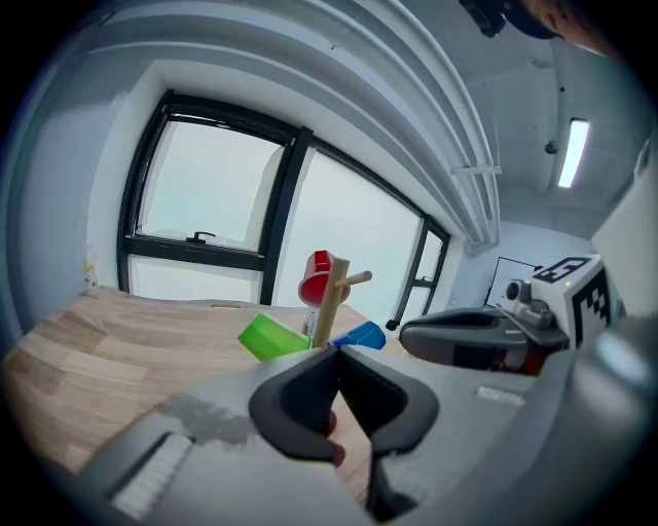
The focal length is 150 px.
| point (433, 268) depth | 2.2 meters. |
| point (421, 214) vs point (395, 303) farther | Point (395, 303). |
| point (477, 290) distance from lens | 2.4 meters. |
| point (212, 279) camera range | 0.8 meters. |
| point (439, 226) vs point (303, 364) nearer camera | Point (303, 364). |
